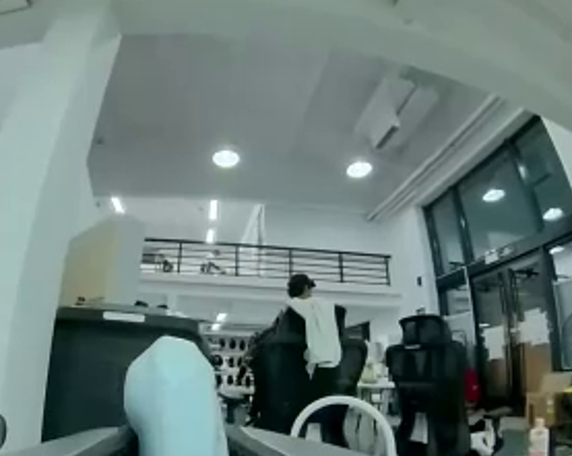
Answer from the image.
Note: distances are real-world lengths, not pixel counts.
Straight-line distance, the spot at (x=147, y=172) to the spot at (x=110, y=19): 5.59 meters.
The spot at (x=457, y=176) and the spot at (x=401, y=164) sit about 1.11 meters from each other.
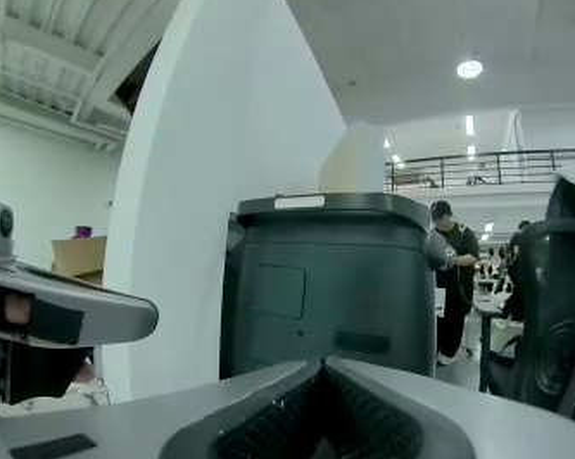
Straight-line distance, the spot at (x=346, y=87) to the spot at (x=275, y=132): 4.23 meters.
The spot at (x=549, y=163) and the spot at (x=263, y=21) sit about 6.09 meters from each other.
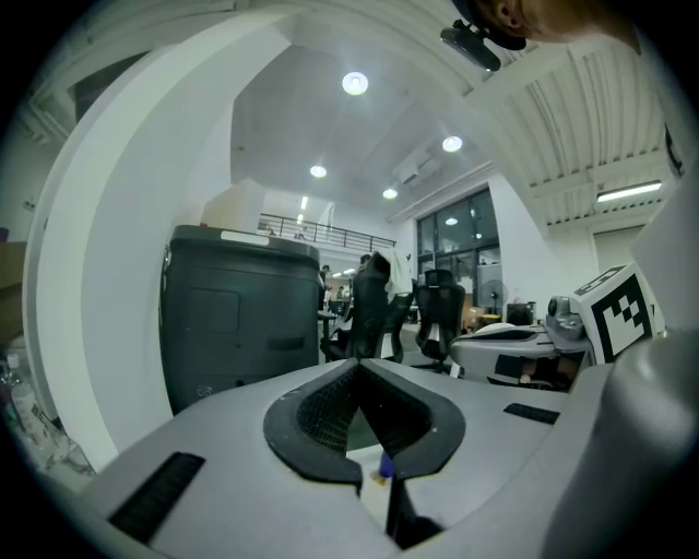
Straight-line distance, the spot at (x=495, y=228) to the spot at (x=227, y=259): 5.65 meters.
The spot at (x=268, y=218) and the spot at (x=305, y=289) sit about 6.10 meters from each other.
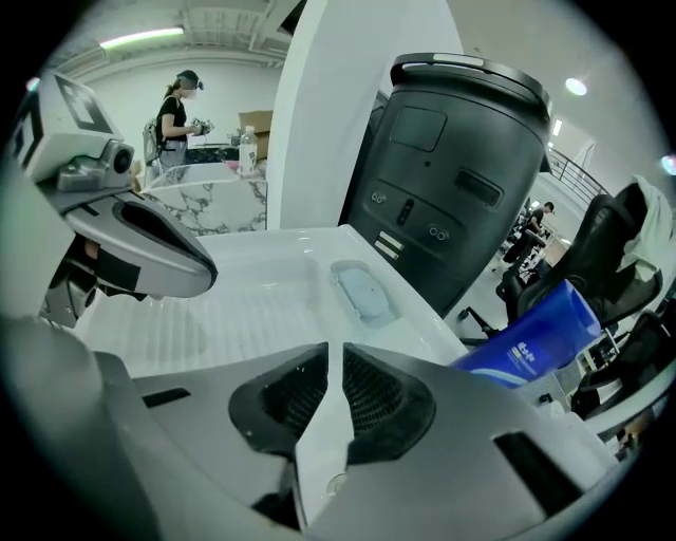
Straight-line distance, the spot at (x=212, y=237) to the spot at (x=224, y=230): 0.41 meters.
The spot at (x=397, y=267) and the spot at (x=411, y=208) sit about 0.20 meters from each other.
